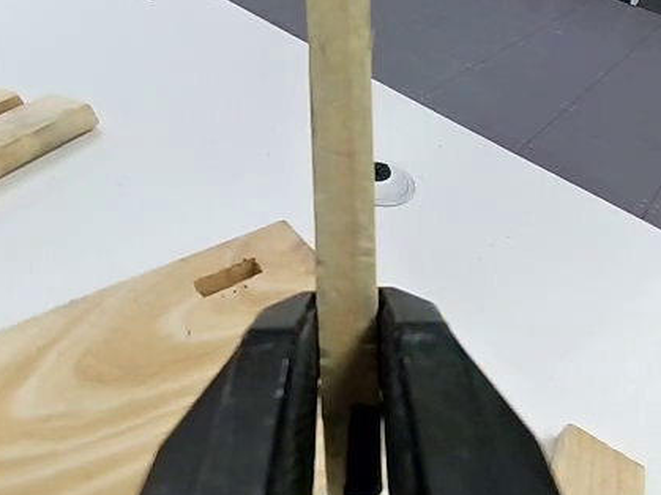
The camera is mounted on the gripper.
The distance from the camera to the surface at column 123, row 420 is 19 centimetres.
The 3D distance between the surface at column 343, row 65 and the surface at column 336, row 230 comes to 3 centimetres.
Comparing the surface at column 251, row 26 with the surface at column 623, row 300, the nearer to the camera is the surface at column 623, row 300.
